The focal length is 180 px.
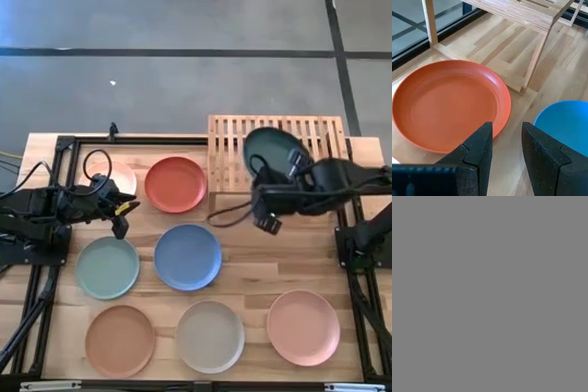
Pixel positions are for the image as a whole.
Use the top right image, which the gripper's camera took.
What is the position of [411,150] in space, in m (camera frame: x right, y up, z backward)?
(-0.120, -0.079, -0.269)

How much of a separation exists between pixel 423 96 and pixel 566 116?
0.268 meters

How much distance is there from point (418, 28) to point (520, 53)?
1.924 metres

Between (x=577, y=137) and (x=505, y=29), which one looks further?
(x=505, y=29)

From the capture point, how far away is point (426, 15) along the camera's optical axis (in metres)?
0.364

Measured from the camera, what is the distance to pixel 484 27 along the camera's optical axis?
20.41 inches

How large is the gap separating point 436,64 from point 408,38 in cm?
179.7

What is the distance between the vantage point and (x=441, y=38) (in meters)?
0.449

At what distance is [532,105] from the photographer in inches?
13.73

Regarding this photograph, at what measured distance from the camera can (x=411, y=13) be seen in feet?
7.299

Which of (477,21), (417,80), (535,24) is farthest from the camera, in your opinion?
(477,21)

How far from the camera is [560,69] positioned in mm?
430

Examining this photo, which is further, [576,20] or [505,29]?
[576,20]

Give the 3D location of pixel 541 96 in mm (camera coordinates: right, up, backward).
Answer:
(108, 3, -366)

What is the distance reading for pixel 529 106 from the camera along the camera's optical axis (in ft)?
1.138

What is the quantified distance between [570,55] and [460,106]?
0.339 metres

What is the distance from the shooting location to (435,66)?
0.349 metres
